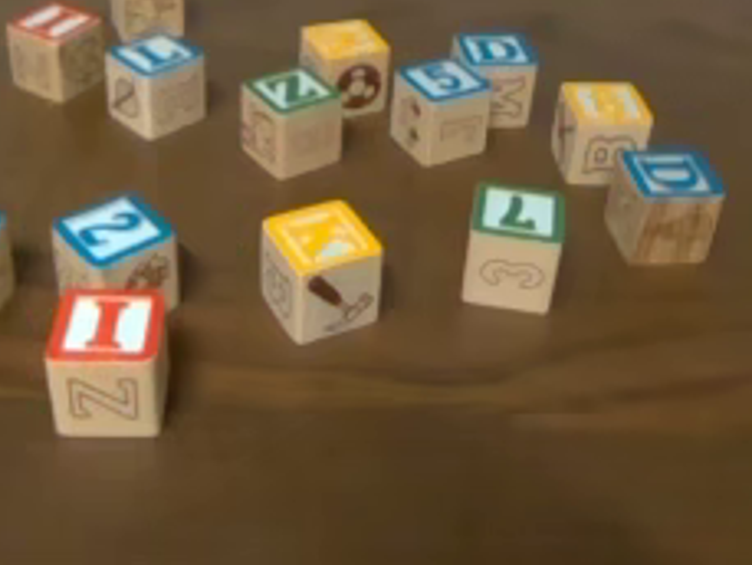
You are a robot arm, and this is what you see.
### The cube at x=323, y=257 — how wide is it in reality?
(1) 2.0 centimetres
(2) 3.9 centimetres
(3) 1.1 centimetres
(2) 3.9 centimetres

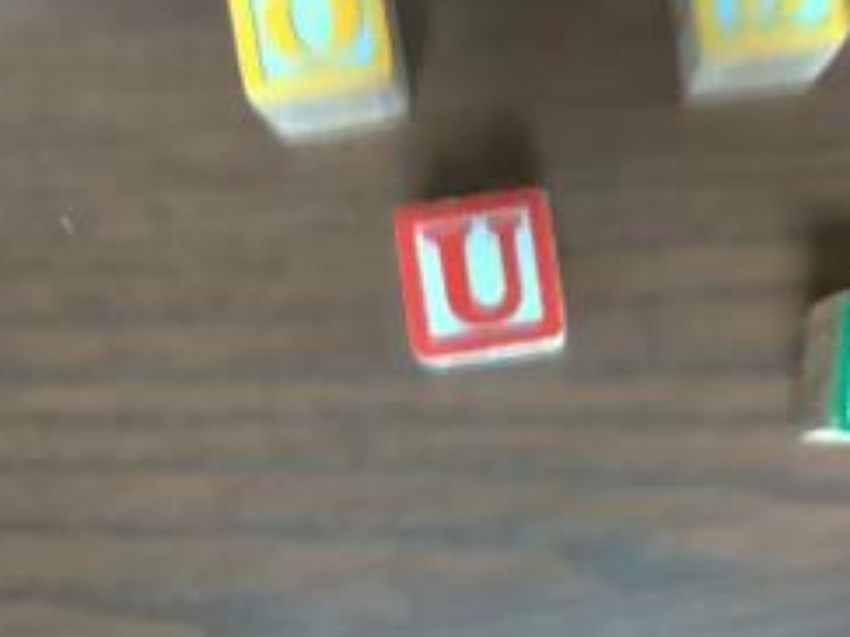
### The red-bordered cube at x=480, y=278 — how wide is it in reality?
3.0 centimetres

